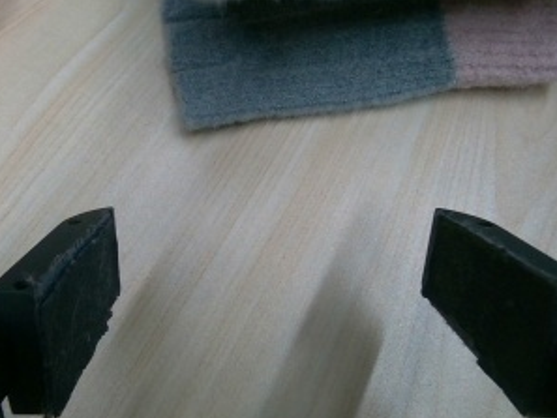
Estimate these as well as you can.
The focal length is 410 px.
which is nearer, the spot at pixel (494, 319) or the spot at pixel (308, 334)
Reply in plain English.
The spot at pixel (494, 319) is in front.
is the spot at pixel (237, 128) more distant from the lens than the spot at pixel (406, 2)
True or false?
false
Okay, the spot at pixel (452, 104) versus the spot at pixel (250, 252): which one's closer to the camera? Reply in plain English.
The spot at pixel (250, 252), it seems.
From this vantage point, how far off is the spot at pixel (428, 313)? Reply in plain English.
About 12.4cm.
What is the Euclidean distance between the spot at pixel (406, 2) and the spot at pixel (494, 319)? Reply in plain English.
13.2cm
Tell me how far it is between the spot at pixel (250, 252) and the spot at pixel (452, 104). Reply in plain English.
I'd say 9.8cm.
